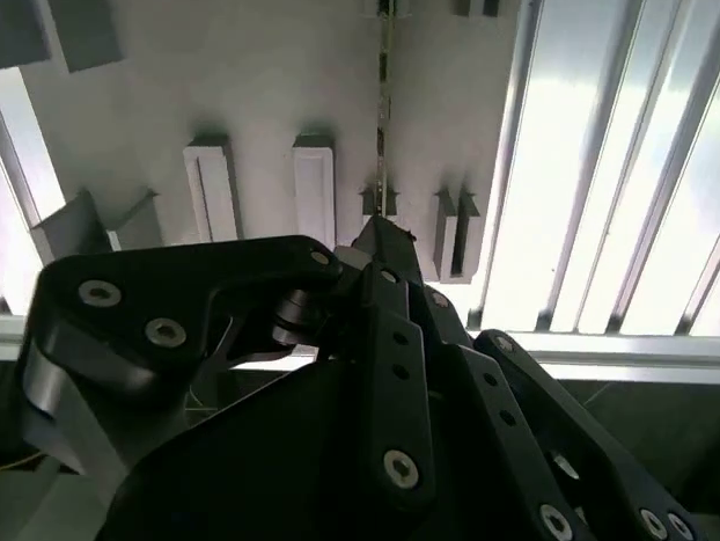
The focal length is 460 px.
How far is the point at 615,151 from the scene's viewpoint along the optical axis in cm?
21.1

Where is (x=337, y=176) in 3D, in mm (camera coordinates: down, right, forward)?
(-43, -10, 212)

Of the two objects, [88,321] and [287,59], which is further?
[287,59]

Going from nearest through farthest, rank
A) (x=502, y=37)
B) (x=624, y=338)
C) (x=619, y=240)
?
(x=502, y=37) < (x=619, y=240) < (x=624, y=338)

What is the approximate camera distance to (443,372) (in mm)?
104

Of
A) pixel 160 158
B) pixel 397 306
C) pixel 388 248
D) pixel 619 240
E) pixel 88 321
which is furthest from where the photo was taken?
pixel 619 240

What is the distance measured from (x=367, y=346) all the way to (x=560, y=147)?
169 mm

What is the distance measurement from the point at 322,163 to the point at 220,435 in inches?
5.93

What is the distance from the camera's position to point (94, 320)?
0.224 feet

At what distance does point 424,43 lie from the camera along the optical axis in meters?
0.183

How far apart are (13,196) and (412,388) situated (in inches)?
9.68

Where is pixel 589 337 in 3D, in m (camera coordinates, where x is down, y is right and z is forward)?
(0.039, 0.133, 0.267)

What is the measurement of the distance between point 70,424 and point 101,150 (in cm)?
17.4

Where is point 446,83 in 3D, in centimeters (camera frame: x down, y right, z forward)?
(-7.8, 3.6, 19.1)

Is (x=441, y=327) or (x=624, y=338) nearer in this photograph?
(x=441, y=327)

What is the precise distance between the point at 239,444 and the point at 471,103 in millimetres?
174

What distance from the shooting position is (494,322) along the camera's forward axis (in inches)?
10.43

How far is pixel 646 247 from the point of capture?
9.33 inches

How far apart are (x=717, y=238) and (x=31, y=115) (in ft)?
1.112

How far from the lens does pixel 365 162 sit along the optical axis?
20.9 cm

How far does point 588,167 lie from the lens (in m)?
0.216

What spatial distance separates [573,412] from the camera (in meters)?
0.106

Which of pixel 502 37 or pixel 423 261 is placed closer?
pixel 502 37
